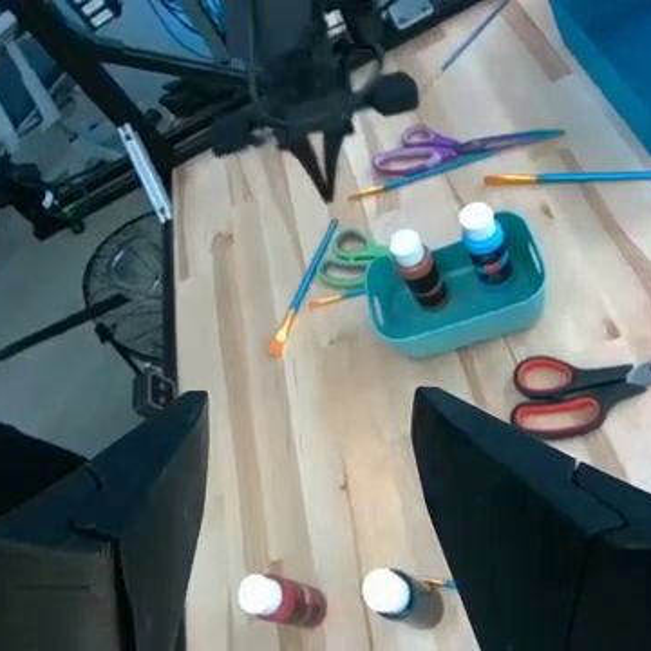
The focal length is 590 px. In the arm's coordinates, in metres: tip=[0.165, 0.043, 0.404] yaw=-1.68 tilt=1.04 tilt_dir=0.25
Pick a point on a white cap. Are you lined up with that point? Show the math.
White cap: pixel (387, 595)
Spot straight below the gripper: (593, 624)
Offset right in the picture ~ -0.110 m
Offset up in the picture ~ 0.015 m
Picture right, in the arm's axes = (cos(yaw), sin(yaw)) = (cos(-1.68), sin(-1.68)) = (-0.109, -0.994)
Picture up, in the arm's axes = (-sin(yaw), cos(yaw)) = (0.994, -0.109)
Move = offset right * picture right + offset up * picture up = -0.110 * (-0.109, -0.994) + 0.015 * (0.994, -0.109) = (0.027, 0.108) m
New position = tip + move = (0.165, 0.043) + (0.027, 0.108) = (0.192, 0.151) m
Length of the move = sqrt(0.027**2 + 0.108**2) = 0.111 m
Lined up (within 0.02 m)? 0.111 >= 0.02, so no
